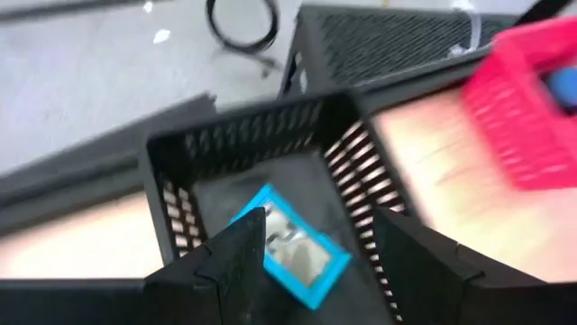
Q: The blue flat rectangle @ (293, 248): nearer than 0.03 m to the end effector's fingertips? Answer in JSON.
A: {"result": false}
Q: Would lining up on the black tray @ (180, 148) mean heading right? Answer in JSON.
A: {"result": false}
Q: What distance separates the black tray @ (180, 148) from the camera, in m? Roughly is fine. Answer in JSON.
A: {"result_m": 0.14}
